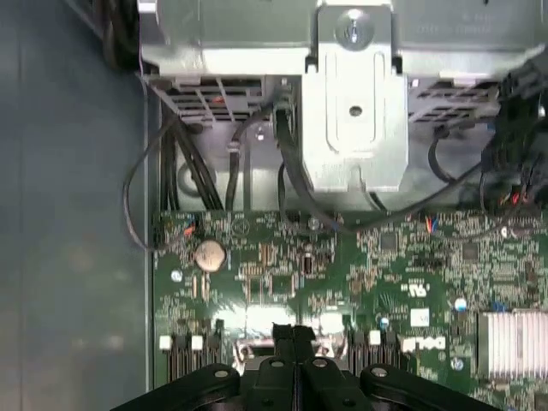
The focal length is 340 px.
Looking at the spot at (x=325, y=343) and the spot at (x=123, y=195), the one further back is the spot at (x=325, y=343).
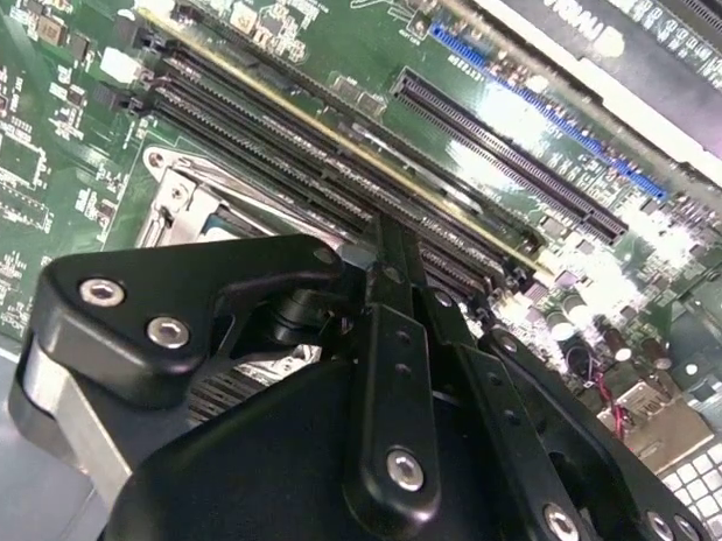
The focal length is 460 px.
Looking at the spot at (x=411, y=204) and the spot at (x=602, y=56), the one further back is the spot at (x=411, y=204).
